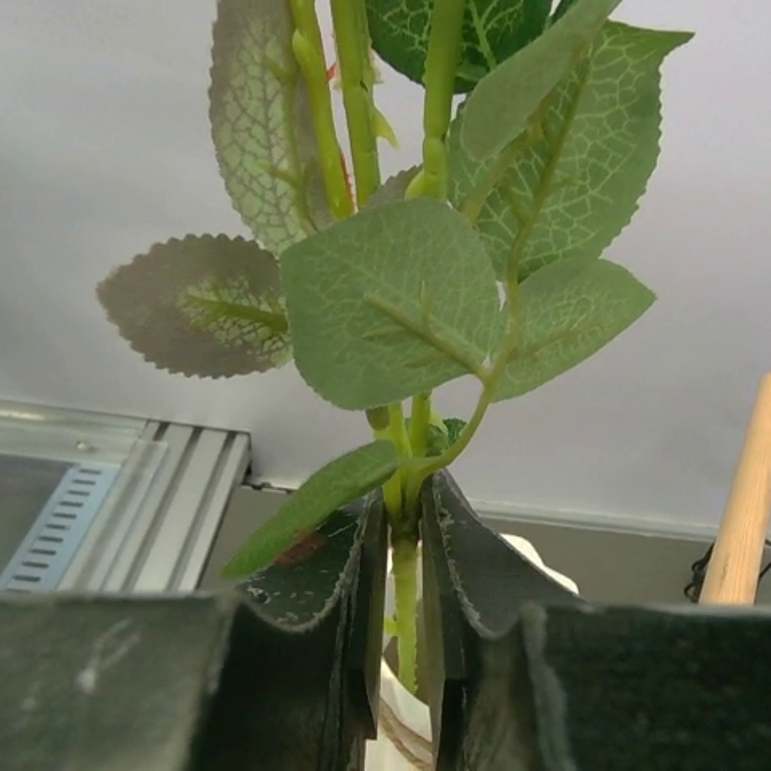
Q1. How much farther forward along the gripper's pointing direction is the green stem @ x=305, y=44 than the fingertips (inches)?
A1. 0.7 inches

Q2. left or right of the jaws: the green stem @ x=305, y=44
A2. Left

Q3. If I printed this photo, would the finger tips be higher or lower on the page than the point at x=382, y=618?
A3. Higher

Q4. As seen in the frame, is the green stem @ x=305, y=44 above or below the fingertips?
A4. Above

